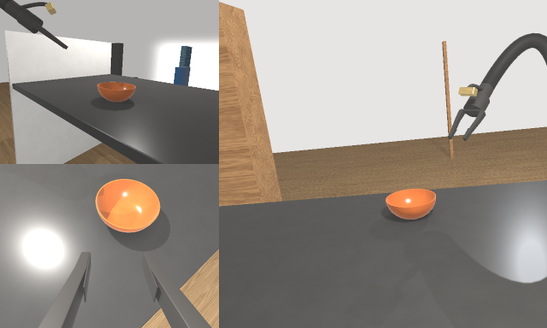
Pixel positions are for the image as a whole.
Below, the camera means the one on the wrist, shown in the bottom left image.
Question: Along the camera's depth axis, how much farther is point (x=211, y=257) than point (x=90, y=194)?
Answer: 27.2 inches.

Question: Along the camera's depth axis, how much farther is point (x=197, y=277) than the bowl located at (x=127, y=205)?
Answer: 24.9 inches.

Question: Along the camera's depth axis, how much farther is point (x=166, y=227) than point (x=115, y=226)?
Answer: 2.9 inches.

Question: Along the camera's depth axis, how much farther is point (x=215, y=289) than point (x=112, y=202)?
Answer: 24.0 inches.

